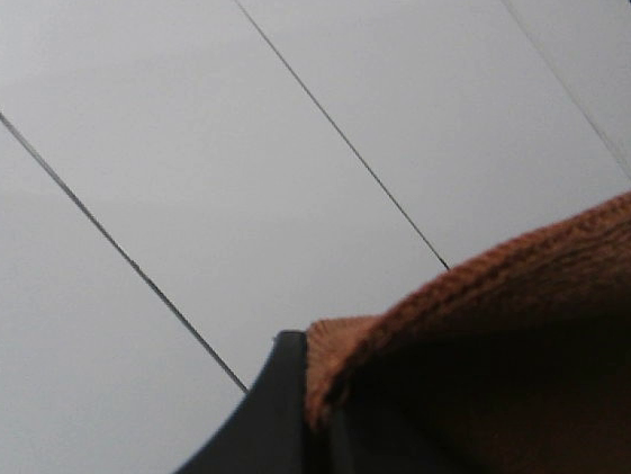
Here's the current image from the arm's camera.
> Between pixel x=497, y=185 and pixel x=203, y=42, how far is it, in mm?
Approximately 457 mm
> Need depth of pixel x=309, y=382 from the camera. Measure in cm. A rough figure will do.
Approximately 10 cm
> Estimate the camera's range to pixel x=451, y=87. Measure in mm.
Approximately 802 mm
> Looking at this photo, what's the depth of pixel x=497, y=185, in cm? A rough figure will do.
Approximately 81 cm
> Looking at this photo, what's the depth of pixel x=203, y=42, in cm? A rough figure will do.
Approximately 68 cm
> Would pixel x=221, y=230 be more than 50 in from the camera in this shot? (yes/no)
No
